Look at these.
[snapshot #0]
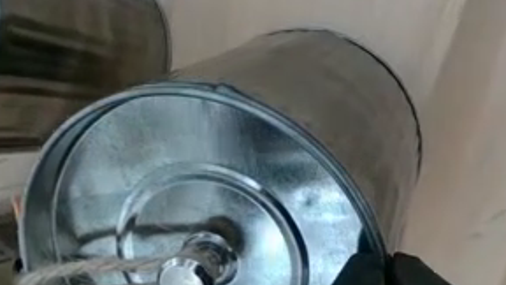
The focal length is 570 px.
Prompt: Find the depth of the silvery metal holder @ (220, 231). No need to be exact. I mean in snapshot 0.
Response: Approx. 115mm.

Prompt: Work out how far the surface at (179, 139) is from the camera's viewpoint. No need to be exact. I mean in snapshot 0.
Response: Approx. 114mm.

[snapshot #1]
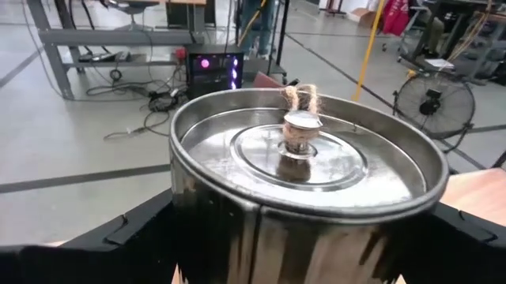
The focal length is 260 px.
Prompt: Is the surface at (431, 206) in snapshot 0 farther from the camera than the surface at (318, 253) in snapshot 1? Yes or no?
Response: Yes.

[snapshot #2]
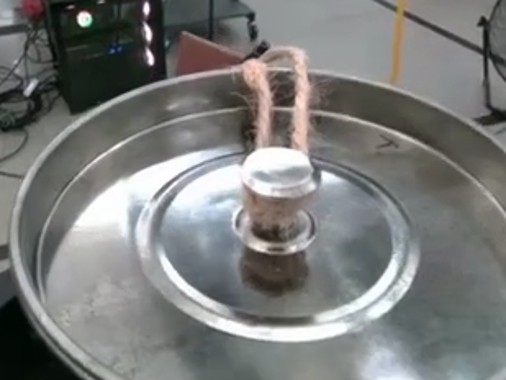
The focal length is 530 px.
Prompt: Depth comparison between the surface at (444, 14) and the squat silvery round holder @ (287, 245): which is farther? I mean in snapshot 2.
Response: The surface at (444, 14).

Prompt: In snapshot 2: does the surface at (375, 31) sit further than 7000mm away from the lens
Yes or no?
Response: No.

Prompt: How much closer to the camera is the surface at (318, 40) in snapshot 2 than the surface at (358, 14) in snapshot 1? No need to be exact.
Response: 2234mm.

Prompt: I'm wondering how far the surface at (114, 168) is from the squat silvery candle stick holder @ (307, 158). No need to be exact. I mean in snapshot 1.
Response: Approx. 1758mm.

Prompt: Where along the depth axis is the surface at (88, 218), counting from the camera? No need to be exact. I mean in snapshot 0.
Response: Approx. 125mm.

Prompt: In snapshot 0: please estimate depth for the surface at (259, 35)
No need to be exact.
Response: Approx. 212mm.

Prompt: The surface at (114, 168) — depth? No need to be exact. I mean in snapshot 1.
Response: Approx. 1596mm.

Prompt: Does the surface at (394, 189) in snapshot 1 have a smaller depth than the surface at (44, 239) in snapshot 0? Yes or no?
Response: Yes.

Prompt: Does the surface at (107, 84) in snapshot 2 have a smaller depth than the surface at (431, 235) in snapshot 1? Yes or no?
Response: No.

